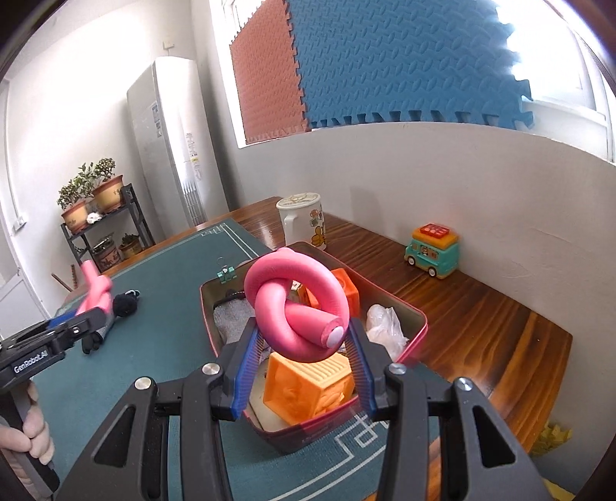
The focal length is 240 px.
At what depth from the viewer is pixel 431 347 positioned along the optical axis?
223mm

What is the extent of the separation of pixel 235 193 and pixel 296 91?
1.08m

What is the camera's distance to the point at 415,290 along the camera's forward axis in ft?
1.00

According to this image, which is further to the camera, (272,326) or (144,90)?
(144,90)

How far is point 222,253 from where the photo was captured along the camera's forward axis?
53.6 cm

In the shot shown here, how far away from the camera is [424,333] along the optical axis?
0.18 m

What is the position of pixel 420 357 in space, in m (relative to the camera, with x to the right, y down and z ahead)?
(0.125, 0.101, 0.217)

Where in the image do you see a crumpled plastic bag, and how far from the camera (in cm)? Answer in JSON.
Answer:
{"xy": [385, 323], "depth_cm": 20.6}

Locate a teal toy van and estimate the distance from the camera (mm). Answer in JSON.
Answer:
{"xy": [433, 251], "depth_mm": 305}

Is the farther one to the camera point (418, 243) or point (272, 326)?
point (418, 243)

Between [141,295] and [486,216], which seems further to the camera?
[141,295]

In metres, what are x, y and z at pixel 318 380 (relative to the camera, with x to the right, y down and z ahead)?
(0.011, 0.080, 0.148)

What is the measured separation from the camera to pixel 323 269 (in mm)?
114

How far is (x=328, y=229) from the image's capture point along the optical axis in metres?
0.54

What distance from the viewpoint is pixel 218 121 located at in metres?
1.27

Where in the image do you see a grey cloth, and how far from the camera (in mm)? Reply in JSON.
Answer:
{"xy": [230, 316], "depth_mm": 267}

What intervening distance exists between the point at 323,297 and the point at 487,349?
22.7cm

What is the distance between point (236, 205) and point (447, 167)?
4.910ft

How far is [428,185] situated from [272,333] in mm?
333

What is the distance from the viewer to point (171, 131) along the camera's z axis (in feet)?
3.38

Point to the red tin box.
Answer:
(418, 327)

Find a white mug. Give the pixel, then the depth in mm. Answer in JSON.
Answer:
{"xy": [302, 220], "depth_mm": 406}

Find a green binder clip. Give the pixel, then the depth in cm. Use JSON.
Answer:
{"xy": [226, 273], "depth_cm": 32.4}
